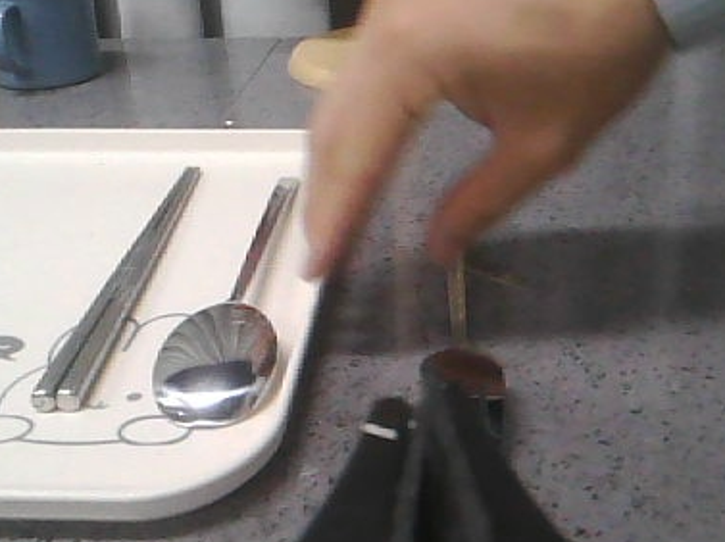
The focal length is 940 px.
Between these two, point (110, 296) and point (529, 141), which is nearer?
point (529, 141)

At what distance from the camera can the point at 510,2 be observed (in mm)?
248

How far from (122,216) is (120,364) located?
11.9 cm

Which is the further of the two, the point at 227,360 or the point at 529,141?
the point at 227,360

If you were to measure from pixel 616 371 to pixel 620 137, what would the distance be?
21.8 cm

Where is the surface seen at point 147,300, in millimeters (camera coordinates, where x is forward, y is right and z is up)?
(346, -77, -10)

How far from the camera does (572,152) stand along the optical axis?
26.4 centimetres

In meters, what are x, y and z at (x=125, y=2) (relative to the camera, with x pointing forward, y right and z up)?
(0.706, -0.176, 0.200)

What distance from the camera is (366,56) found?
0.267m

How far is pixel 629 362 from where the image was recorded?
0.296 metres

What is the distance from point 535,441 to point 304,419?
66 millimetres

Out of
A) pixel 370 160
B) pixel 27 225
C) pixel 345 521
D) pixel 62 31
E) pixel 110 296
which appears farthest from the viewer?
pixel 62 31

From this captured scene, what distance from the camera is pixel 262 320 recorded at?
0.988 ft

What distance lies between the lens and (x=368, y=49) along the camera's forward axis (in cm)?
26.6

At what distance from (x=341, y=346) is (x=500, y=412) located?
65 mm

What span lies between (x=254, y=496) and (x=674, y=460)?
0.111 m

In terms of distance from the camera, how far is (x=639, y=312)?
0.321m

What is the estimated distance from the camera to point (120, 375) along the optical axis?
0.304 m

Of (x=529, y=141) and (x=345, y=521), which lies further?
(x=529, y=141)

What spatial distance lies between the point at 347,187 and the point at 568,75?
71mm

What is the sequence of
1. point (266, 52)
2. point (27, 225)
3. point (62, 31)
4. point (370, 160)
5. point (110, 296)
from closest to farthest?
point (370, 160) → point (110, 296) → point (27, 225) → point (62, 31) → point (266, 52)

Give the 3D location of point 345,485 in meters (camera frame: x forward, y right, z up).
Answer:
(0.092, -0.002, -0.020)

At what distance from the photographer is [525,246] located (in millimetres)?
371
